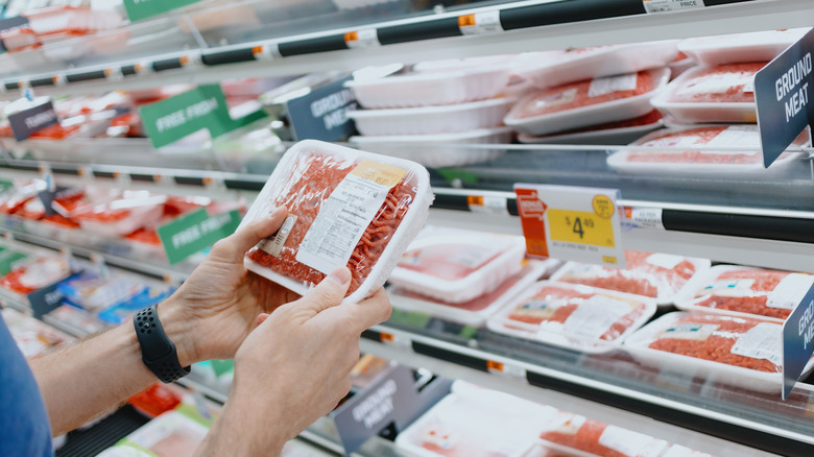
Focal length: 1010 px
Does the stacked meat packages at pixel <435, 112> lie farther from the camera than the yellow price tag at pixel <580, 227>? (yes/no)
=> yes
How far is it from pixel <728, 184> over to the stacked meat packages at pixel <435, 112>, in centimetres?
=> 37.2
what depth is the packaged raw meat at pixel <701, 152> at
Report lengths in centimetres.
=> 96.5
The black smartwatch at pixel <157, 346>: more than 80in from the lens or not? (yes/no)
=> no
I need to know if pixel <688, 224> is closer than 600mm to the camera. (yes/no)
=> no
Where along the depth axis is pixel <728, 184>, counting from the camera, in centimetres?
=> 94.4
